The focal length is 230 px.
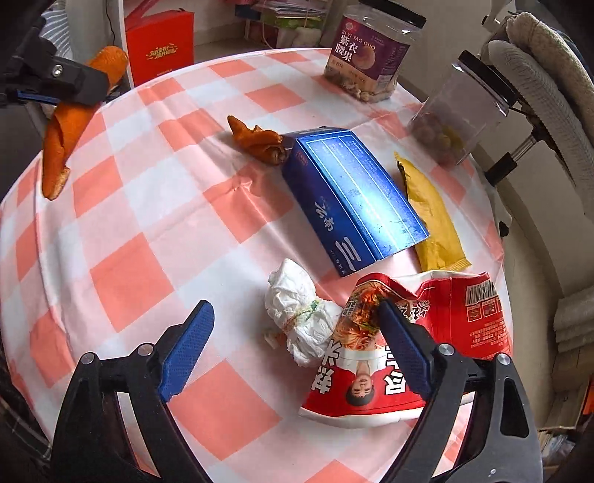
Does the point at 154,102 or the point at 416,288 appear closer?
the point at 416,288

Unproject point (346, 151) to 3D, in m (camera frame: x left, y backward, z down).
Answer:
(-0.038, -0.164, -0.070)

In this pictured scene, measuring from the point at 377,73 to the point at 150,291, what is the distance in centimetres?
34.1

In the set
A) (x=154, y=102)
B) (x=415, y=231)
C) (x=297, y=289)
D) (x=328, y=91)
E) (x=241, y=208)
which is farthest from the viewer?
(x=328, y=91)

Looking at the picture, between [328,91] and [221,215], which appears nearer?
[221,215]

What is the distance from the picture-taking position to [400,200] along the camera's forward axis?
0.155 m

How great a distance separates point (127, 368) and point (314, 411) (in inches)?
3.57

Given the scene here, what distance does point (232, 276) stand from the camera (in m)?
0.149

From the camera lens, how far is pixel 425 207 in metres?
0.187

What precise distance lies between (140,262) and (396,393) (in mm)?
182

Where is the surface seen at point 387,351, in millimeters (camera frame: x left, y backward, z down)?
(-47, -104, 57)

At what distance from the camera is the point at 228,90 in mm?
232

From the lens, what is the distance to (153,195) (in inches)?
6.22

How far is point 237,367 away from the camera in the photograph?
12.6 cm

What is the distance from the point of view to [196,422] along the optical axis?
0.336 ft

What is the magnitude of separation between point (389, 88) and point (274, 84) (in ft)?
0.580

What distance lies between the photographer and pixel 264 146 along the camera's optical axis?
0.575ft

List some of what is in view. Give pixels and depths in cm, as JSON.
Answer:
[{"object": "blue carton", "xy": [353, 197], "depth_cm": 14.7}, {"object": "red snack bag", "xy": [453, 321], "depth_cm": 11.6}, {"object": "crumpled white tissue", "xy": [301, 316], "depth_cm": 12.0}]
